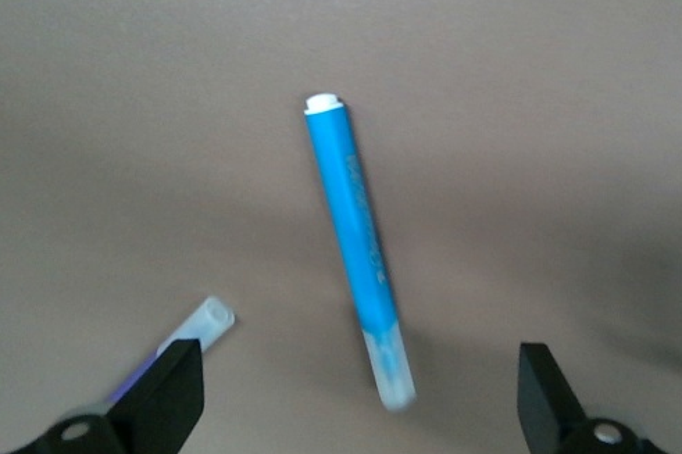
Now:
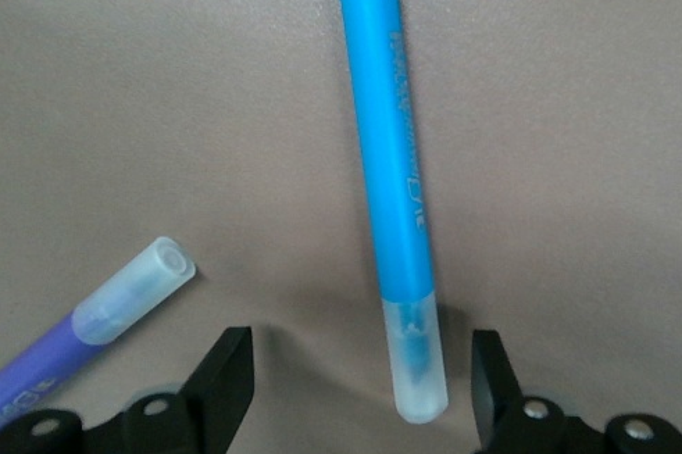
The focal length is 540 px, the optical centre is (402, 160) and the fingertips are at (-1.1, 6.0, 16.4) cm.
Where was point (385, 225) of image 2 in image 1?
[359, 283]
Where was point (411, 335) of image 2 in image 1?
[384, 352]
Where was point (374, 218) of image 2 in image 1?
[350, 277]
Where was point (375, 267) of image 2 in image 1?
[355, 309]
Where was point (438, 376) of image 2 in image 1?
[406, 379]
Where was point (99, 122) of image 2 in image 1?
[154, 223]
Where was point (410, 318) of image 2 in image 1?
[382, 341]
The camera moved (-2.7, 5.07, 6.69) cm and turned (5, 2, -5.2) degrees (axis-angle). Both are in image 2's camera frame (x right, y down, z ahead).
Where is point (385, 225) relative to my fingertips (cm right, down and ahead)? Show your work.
Same point in image 1: (359, 283)
Lens distortion: small
With the camera's turn undone = (359, 283) rotated by (-5, -2, 5.2) degrees = (325, 329)
Shift in y = 329 - 225 = 104 px
Pixels from centre = 329 - 160 = 169 px
Depth = (focal length * move down - pixels from centre * move ahead) / shift = (540 * 5.07 - 169 * 6.69) / 104 = (2737.8 - 1130.61) / 104 = 1607.19 / 104 = 15.5 cm
Right of the camera = (x - centre x) * depth / focal length = (385 - 402) * 15.5 / 540 = -0.5 cm
Down from the camera = (y - centre y) * depth / focal length = (225 - 160) * 15.5 / 540 = 1.9 cm
Offset = (right, down, depth) - fingertips = (-0.5, 1.9, 15.5) - (-1.1, 6.0, 16.4) = (0.6, -4.1, -0.9) cm
If I closed now, would that point be between the fingertips? no
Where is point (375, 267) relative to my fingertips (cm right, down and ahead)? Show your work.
Same point in image 1: (355, 309)
Lens distortion: small
With the camera's turn undone = (355, 309) rotated by (-5, -2, 5.2) degrees = (318, 356)
Shift in y = 356 - 267 = 89 px
Pixels from centre = 356 - 160 = 196 px
Depth = (focal length * move down - pixels from centre * move ahead) / shift = (540 * 5.07 - 196 * 6.69) / 89 = (2737.8 - 1311.24) / 89 = 1426.56 / 89 = 16.0 cm
Right of the camera = (x - centre x) * depth / focal length = (375 - 402) * 16.0 / 540 = -0.8 cm
Down from the camera = (y - centre y) * depth / focal length = (267 - 160) * 16.0 / 540 = 3.2 cm
Offset = (right, down, depth) - fingertips = (-0.8, 3.2, 16.0) - (-1.1, 6.0, 16.4) = (0.3, -2.8, -0.4) cm
If I closed now, would that point be between the fingertips? no
